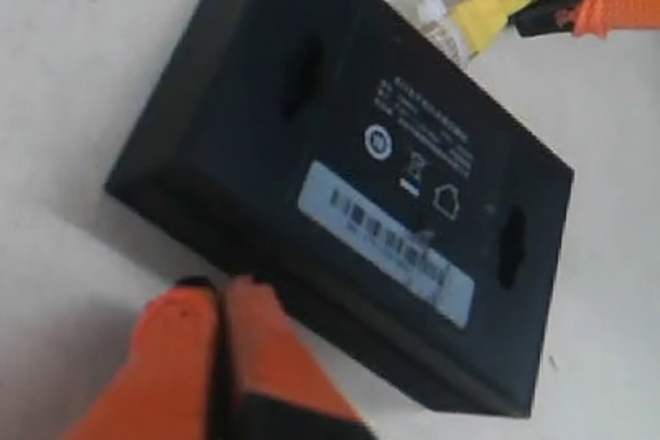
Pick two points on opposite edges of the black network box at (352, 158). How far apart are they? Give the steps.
Actual size: about 8.3 cm
Endpoints: (179, 42), (551, 292)
Size in the image = sqrt((551 - 179)^2 + (292 - 42)^2) = 448 px
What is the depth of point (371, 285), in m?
0.126
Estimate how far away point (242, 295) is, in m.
0.108
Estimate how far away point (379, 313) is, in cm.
12.8
